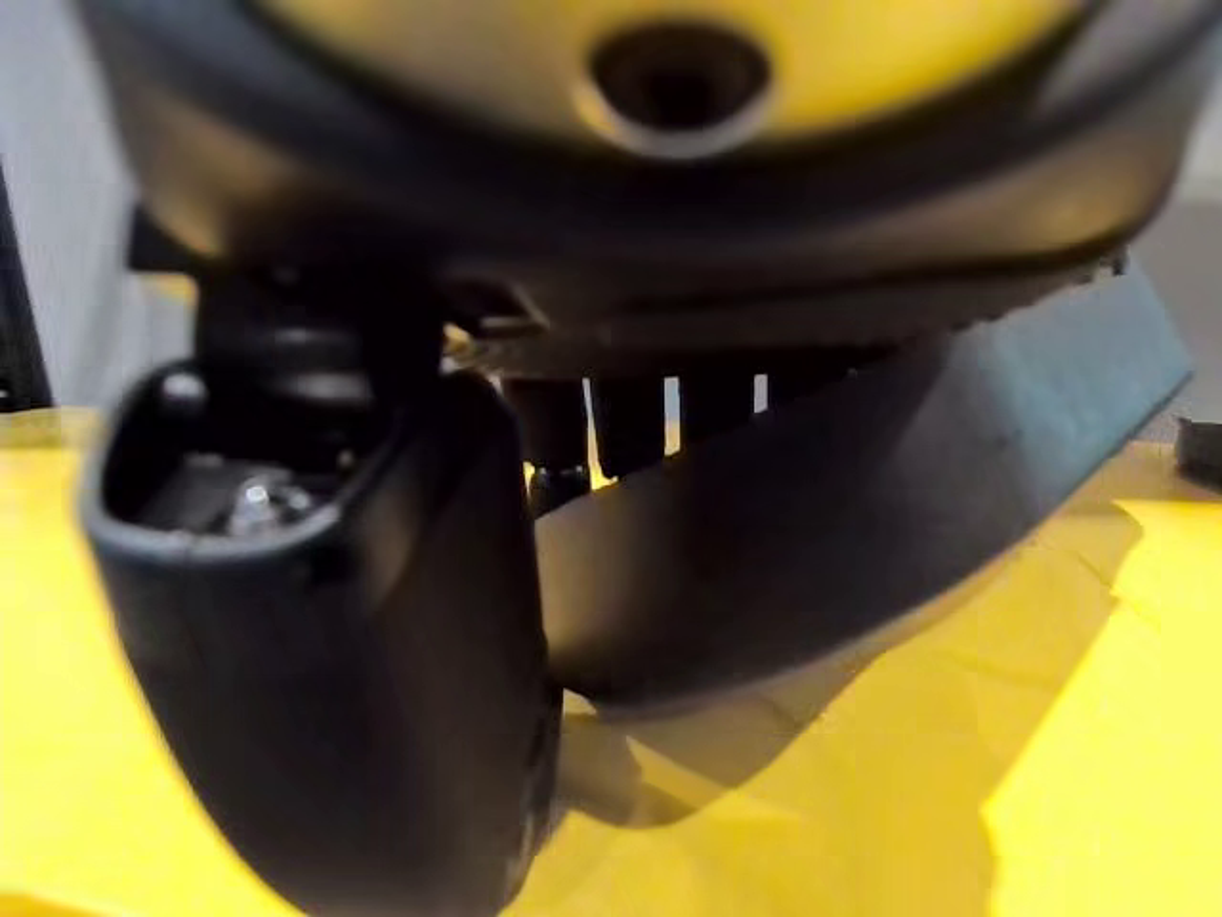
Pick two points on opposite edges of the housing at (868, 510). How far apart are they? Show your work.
Actual size ≈ 3.0 cm
Endpoints: (817, 394), (912, 609)
Size in the image = √((912 − 817)² + (609 − 394)²) = 235 px
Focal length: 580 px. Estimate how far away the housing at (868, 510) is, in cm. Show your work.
Distance from the camera = focal length × actual size / size in the image = 580 × 3.0 / 235 = 7.4 cm
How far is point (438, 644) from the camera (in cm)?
5.1
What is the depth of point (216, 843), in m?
0.095
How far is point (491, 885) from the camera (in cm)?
6.2
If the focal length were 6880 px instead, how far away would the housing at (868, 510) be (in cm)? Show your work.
Distance from the camera = focal length × actual size / size in the image = 6880 × 3.0 / 235 = 87.8 cm
